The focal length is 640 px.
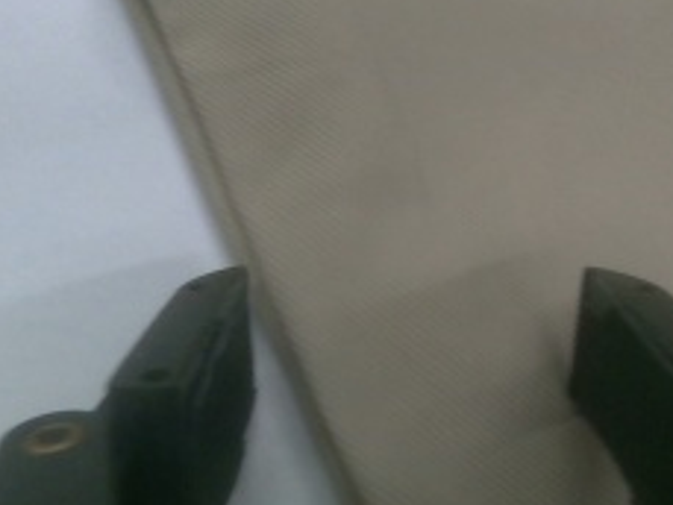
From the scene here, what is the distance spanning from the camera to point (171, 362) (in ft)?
0.23

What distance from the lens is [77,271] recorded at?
0.11 meters

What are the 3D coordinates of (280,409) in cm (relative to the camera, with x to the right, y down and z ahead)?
(-0.9, 2.6, 10.6)

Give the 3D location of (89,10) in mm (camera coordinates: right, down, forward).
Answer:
(-50, -49, 131)

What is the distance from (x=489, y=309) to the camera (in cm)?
9.3

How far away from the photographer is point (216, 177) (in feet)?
0.39

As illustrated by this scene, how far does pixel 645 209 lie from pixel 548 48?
4.2 cm

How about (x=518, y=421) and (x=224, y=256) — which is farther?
(x=224, y=256)

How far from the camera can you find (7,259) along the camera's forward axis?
4.21 inches

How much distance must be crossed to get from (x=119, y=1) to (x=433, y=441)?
10.8 cm

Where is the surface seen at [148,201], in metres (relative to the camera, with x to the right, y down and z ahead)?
(-0.034, -0.009, 0.117)

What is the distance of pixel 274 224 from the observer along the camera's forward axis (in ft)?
0.35

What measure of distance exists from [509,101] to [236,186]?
52mm

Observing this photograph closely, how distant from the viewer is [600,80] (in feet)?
0.42

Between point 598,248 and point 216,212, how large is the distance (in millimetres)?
67

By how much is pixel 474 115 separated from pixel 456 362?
47 mm

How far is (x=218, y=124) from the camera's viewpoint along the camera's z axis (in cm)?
11.7

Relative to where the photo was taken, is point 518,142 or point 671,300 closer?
point 671,300

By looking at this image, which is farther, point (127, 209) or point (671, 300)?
point (127, 209)

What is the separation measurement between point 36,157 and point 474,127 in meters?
0.08

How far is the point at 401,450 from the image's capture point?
0.273 feet
